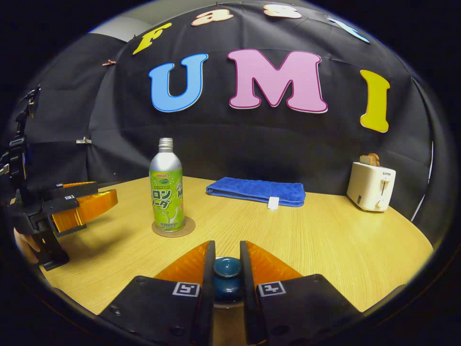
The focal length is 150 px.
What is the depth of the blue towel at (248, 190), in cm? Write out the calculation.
Physical size ≈ 30.8 cm
Edge pixels: (206, 187), (305, 195)
Size in pixels = √((305 − 206)² + (195 − 187)²) = 99 px
Depth = focal length × physical size / size in pixels = 150 × 30.8 / 99 = 46.7 cm
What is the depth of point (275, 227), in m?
0.274
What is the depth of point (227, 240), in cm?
23.2
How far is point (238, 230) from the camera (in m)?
0.266
